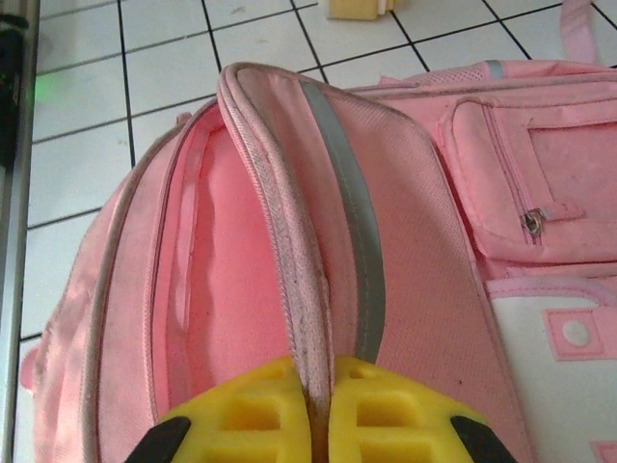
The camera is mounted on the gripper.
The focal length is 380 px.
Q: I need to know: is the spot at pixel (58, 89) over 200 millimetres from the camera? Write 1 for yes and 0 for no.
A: 1
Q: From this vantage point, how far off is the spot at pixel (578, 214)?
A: 23.4 centimetres
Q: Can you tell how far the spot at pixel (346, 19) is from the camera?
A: 42.0 centimetres
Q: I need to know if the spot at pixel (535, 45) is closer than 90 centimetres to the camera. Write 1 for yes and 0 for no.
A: 1
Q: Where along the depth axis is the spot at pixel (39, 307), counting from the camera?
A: 29.8 centimetres
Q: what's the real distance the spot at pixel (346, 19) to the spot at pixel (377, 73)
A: 9.0 centimetres
